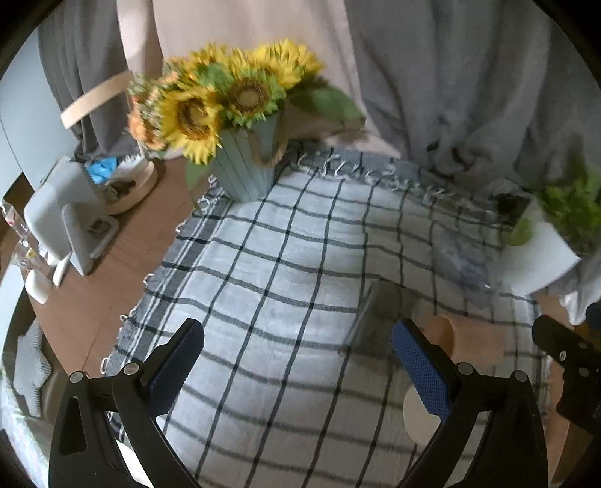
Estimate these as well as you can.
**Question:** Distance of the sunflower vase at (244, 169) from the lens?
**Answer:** Approx. 33.0 centimetres

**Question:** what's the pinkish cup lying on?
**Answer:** the checked cloth

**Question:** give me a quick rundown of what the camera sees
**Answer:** A table is partly covered by a light checked cloth with a dark fringed border, with a bucket of artificial-looking sunflowers at the back and a white planter with greenery on the right. A pinkish cup and a few other small items lie on the cloth, and grey and beige curtains hang behind. Black gripper fingers show along the bottom and right edges.

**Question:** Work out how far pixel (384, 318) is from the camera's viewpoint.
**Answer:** Approx. 27.2 centimetres

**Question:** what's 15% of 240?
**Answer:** 36

